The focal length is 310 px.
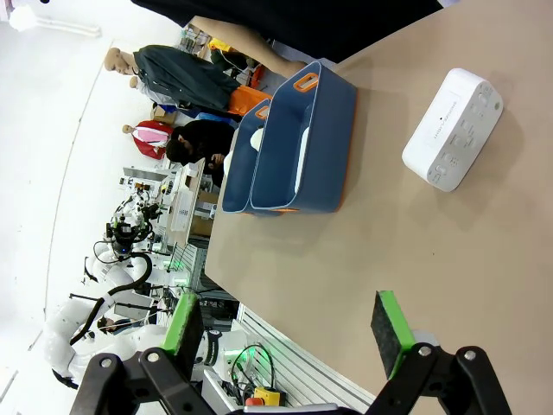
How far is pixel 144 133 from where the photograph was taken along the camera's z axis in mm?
4549

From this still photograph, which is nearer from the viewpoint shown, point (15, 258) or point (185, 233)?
point (185, 233)

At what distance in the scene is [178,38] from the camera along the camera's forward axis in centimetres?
398.2

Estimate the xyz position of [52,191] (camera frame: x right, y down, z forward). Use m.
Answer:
(-3.311, -0.325, 3.777)

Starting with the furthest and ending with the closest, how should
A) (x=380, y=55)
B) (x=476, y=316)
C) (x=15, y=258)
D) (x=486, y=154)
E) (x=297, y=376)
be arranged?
(x=15, y=258)
(x=297, y=376)
(x=380, y=55)
(x=486, y=154)
(x=476, y=316)

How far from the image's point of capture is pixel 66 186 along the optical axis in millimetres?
3900

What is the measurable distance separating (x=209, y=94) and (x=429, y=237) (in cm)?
186.0

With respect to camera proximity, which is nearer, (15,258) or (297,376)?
(297,376)

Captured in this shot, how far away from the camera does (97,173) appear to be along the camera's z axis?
13.693 feet

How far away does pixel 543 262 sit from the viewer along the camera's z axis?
8.69 inches

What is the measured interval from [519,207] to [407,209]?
0.536ft

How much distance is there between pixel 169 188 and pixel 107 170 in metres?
2.169

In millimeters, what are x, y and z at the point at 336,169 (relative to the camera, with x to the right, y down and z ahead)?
(101, -76, 523)

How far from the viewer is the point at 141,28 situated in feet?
12.051

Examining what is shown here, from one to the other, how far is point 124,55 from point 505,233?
221.5 cm

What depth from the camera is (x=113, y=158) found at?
429.4cm

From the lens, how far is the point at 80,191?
4.052 metres

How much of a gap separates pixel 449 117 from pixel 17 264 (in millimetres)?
5249

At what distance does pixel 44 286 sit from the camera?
12.449 ft

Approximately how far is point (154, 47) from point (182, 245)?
1346 millimetres

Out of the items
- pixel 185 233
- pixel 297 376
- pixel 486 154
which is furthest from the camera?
pixel 185 233

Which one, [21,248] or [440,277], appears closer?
[440,277]

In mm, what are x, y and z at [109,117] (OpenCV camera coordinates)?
(-2539, -1457, 4121)
